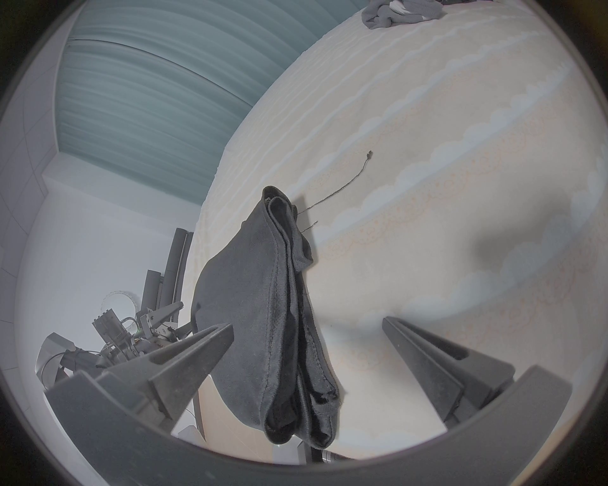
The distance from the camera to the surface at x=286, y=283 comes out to 0.131 meters.
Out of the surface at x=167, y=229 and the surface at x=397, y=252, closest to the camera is the surface at x=397, y=252.
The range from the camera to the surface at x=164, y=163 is 1.429 meters.
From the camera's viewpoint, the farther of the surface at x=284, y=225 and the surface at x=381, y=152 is the surface at x=284, y=225.
